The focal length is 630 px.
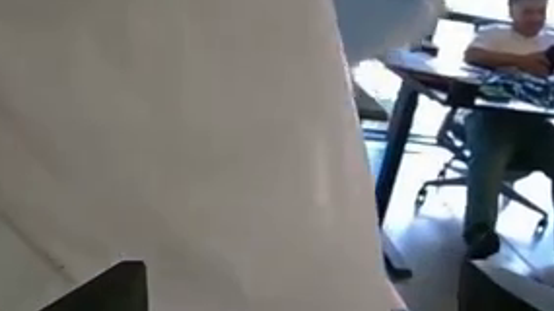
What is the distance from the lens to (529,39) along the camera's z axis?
10.162 ft

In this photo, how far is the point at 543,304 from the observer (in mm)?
86

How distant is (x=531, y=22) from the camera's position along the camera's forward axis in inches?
121.33

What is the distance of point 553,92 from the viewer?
2.73 m

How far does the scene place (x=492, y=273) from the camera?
0.317 ft

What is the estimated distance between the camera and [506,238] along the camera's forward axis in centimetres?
314.0

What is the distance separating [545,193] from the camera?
3.32 m

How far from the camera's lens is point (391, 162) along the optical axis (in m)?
2.89

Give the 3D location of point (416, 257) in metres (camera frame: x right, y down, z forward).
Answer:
(0.611, 0.449, 2.771)

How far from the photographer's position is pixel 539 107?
2488 millimetres
